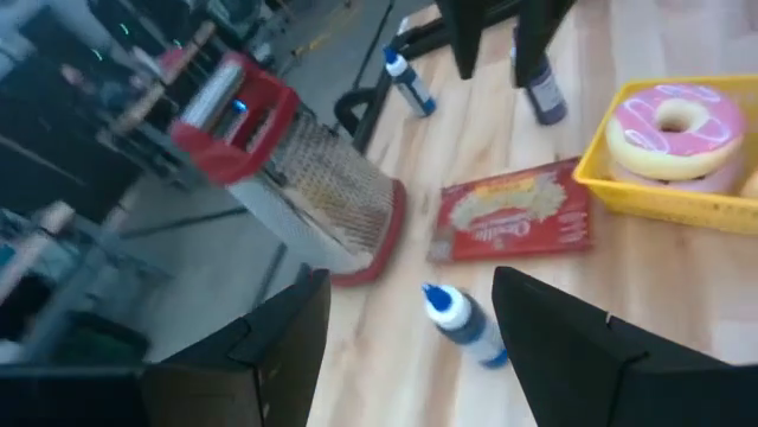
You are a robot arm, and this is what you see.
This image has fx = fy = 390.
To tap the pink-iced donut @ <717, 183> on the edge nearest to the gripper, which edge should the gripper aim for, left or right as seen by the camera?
Left
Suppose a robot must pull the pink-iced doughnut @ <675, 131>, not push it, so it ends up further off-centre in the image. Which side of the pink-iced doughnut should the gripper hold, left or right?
Right
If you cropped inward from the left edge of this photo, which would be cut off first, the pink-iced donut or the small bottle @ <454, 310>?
The small bottle
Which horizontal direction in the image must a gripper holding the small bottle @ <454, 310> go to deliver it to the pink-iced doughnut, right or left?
Right
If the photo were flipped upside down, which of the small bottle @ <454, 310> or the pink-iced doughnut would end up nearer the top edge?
The small bottle
